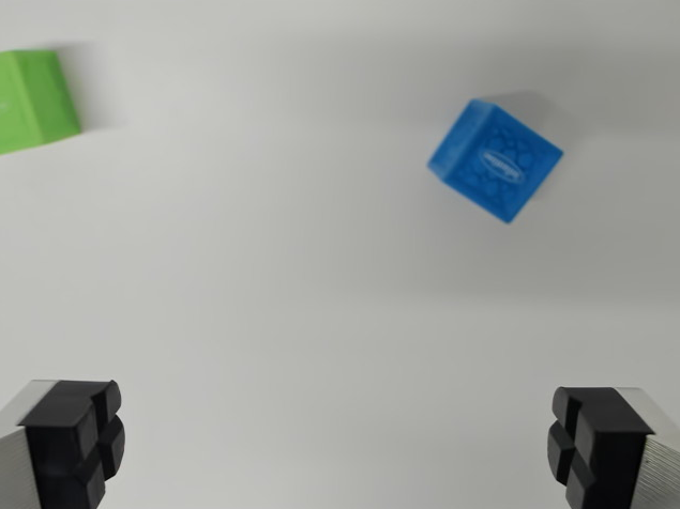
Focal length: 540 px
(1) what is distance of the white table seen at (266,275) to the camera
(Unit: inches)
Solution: 15.9 inches.
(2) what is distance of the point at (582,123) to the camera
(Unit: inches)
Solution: 14.7 inches.
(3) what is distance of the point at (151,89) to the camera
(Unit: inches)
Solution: 14.2 inches.
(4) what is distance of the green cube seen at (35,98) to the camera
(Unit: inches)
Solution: 12.7 inches.
